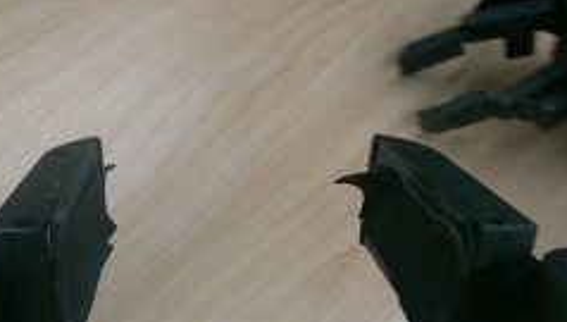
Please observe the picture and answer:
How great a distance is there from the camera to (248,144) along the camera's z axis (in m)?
0.303

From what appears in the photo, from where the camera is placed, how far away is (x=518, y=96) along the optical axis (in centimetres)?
32.7

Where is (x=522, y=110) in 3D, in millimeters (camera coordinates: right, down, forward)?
(139, -29, 331)

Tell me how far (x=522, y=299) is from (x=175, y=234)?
200 mm

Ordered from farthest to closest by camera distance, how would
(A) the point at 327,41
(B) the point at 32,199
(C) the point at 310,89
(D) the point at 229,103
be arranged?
(A) the point at 327,41 → (C) the point at 310,89 → (D) the point at 229,103 → (B) the point at 32,199

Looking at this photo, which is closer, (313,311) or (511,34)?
(313,311)

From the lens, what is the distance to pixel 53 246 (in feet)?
0.236

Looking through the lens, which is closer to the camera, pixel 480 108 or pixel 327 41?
pixel 480 108

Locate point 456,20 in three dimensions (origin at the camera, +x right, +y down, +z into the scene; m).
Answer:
(0.129, -0.107, 0.426)

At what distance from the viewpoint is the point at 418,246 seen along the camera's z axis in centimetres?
9.4

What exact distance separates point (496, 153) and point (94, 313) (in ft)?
0.907

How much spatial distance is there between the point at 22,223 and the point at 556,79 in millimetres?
329

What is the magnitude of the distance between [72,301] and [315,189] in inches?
9.03

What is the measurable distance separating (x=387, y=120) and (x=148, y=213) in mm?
170

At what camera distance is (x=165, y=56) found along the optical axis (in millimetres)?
312

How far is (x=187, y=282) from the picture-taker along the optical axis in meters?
0.250

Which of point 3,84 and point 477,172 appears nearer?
point 3,84

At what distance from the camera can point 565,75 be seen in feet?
1.090

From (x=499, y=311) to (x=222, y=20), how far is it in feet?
0.961

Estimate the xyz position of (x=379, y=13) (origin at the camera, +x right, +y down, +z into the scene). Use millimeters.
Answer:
(68, -108, 399)

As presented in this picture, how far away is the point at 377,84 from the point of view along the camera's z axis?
36.2 centimetres

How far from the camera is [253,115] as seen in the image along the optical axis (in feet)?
1.028

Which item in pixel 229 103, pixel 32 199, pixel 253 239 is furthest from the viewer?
pixel 229 103
